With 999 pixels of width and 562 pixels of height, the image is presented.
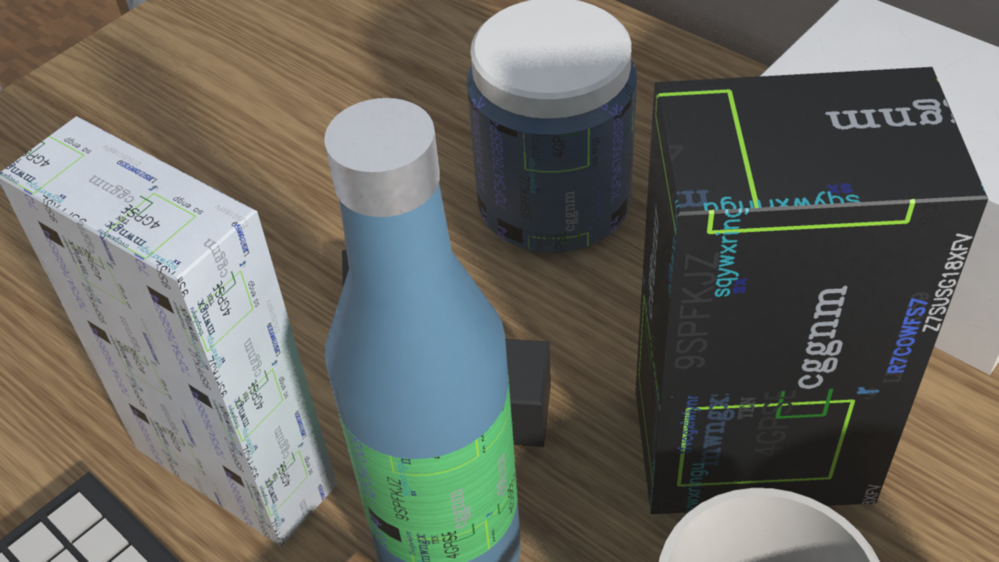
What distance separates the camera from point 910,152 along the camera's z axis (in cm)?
37.5

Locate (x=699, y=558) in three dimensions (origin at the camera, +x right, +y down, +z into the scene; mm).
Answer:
(74, 102, 435)

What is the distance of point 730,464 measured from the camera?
1.547 ft

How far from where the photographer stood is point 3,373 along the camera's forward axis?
56.9 cm

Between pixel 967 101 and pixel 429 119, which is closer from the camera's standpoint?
pixel 429 119

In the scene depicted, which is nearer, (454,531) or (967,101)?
(454,531)

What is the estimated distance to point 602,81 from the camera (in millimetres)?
527

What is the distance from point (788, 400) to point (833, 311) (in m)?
0.05

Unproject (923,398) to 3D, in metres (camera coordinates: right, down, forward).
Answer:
(0.191, 0.053, 0.532)

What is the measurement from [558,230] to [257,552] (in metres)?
0.21

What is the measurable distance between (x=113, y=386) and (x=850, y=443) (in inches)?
11.83

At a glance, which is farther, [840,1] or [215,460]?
[840,1]

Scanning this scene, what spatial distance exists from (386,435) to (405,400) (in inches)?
0.77

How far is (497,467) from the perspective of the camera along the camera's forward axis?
417mm

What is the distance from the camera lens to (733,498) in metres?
0.41

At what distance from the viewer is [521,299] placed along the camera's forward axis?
0.58 meters

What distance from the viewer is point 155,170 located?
0.40m
